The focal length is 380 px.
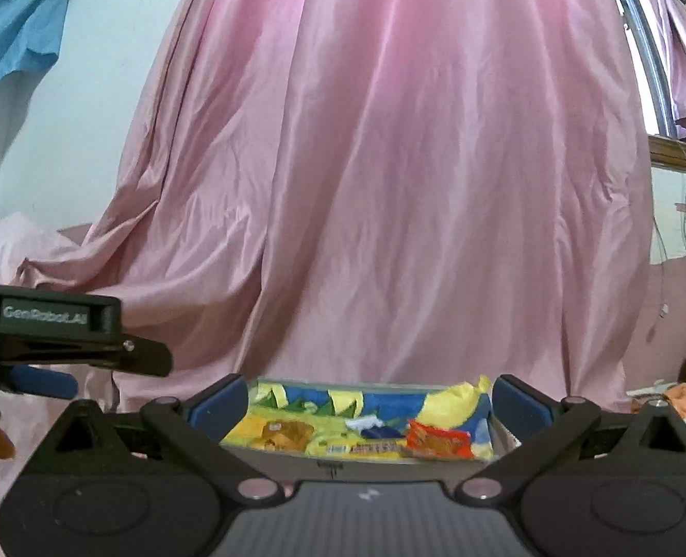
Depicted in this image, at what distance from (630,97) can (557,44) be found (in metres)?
0.215

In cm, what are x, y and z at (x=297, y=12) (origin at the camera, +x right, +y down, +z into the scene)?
(-10.7, -56.4, 66.5)

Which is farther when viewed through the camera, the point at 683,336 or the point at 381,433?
the point at 683,336

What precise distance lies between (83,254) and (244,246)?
0.916 ft

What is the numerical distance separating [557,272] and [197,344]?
2.170 ft

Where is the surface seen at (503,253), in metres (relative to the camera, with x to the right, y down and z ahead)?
(0.276, -0.045, 0.617)

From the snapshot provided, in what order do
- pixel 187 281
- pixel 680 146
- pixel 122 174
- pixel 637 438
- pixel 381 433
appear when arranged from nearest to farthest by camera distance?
pixel 637 438
pixel 381 433
pixel 187 281
pixel 122 174
pixel 680 146

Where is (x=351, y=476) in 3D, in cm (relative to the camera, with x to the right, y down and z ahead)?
(0.6, 18.0, 31.4)

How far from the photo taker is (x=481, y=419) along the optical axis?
425 millimetres

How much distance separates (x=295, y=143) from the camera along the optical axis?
0.565 metres

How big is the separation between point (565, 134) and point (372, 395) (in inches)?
25.12

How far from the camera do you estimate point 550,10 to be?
0.631m

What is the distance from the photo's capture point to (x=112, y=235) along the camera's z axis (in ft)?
1.797

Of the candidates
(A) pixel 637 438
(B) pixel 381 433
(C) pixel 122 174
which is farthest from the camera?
(C) pixel 122 174

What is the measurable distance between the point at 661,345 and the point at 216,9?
124.3cm

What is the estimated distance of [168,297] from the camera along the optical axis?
1.565 ft

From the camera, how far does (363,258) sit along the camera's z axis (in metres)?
0.668

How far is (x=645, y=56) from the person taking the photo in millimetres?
736

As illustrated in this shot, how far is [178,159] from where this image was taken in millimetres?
602

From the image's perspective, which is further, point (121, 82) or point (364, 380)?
point (121, 82)

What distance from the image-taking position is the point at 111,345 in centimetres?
13.8

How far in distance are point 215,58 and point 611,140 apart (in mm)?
776

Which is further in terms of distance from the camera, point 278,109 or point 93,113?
point 93,113
